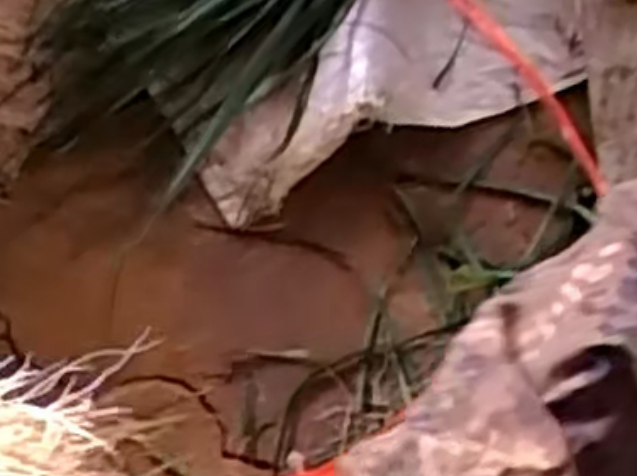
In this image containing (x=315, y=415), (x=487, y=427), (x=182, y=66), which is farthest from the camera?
(x=182, y=66)

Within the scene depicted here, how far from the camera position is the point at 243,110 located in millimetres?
890

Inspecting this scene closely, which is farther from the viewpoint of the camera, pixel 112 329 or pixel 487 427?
pixel 112 329

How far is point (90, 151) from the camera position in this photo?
89.6 centimetres

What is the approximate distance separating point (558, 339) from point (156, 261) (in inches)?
19.75

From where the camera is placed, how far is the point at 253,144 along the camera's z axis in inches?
34.89

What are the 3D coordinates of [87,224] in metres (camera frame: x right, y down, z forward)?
(-0.178, -0.010, 0.881)

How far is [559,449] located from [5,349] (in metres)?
0.547

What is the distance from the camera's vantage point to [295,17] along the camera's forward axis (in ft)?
2.991

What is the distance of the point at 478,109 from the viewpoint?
2.952 feet

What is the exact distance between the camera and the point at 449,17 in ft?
3.068

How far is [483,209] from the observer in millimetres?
881

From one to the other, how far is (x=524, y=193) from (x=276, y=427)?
0.256 meters

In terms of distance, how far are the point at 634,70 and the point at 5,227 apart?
1.616ft

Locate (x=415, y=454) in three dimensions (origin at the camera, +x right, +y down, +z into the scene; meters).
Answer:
(0.031, 0.070, 0.387)

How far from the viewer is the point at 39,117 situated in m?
0.891

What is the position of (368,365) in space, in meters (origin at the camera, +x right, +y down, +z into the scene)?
(0.035, 0.089, 0.831)

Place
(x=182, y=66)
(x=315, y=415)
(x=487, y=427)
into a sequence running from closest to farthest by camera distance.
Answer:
(x=487, y=427), (x=315, y=415), (x=182, y=66)

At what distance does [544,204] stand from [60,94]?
14.99 inches

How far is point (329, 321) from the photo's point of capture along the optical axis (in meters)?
0.850

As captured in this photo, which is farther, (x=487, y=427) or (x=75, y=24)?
(x=75, y=24)

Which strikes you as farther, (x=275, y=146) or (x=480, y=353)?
(x=275, y=146)

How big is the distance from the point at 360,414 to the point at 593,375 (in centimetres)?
43.2
